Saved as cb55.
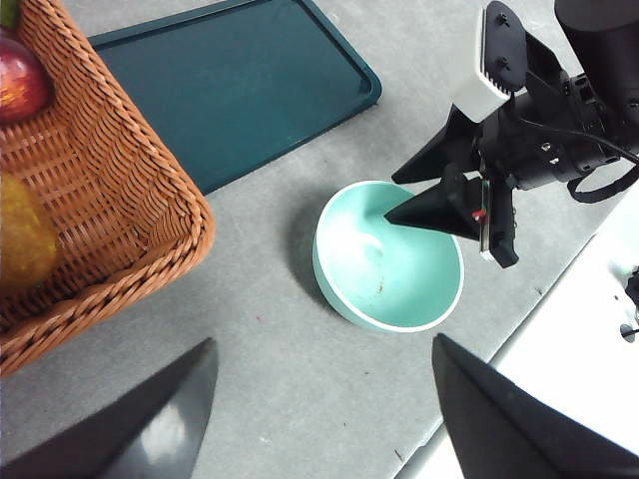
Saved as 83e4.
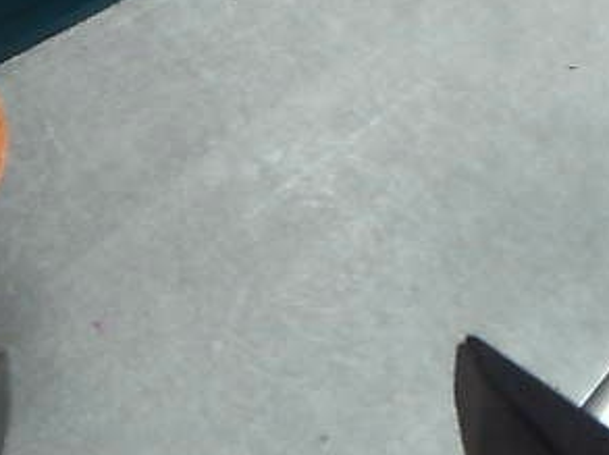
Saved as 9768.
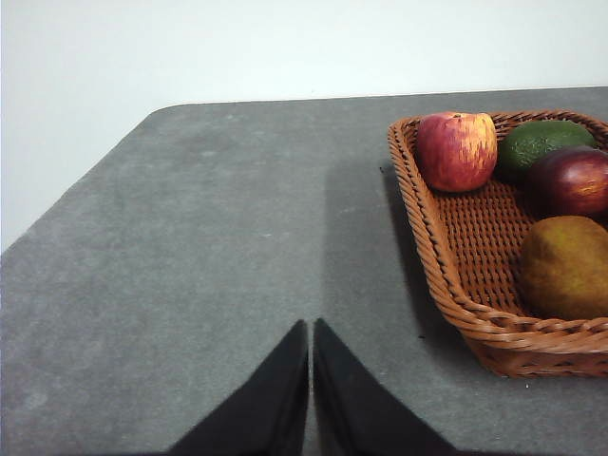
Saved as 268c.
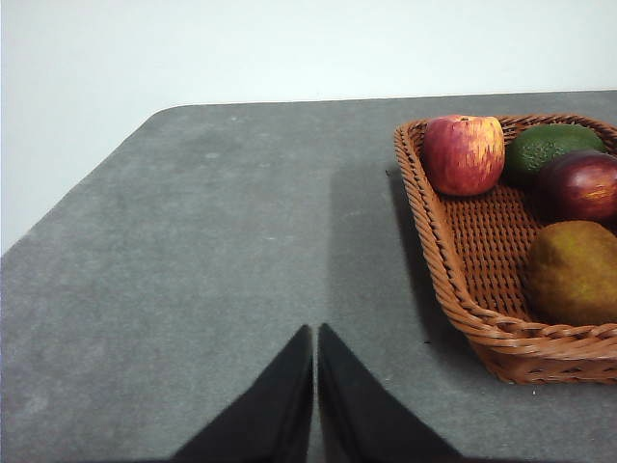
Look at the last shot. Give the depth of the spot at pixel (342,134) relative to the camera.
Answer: Its depth is about 58.3 centimeters.
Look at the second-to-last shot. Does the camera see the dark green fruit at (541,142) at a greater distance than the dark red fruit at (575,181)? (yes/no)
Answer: Yes
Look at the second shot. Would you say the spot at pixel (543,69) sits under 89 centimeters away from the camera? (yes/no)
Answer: Yes
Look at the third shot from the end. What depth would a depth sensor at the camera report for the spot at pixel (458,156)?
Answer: Its depth is about 43.3 centimeters.
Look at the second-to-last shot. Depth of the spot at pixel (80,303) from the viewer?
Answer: Depth: 31.1 centimeters.
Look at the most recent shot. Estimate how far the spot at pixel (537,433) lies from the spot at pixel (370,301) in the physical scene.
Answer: Estimated: 12.4 centimeters.
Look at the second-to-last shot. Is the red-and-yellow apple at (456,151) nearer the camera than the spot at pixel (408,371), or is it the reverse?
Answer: The spot at pixel (408,371) is closer to the camera.
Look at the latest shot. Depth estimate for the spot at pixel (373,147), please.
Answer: Approximately 53.7 centimeters.
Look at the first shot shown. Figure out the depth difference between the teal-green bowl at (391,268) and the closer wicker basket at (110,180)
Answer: by 7.9 centimeters
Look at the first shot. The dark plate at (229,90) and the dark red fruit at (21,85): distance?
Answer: I get 16.6 centimeters.
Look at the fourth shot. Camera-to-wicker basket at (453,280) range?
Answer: That's 22.6 centimeters.
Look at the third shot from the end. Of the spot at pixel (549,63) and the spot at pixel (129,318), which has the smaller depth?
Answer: The spot at pixel (129,318).
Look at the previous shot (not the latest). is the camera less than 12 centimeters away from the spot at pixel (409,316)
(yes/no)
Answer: No
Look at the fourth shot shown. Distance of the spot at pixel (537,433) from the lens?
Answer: Its depth is about 22.0 centimeters.
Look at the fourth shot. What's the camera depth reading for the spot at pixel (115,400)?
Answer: Approximately 24.6 centimeters.
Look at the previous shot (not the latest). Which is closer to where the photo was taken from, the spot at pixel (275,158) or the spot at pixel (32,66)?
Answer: The spot at pixel (275,158).
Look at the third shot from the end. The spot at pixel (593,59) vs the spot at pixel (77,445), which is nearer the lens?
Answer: That would be the spot at pixel (77,445).
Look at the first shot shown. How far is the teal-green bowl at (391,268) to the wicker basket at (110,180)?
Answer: Around 23.1 centimeters.
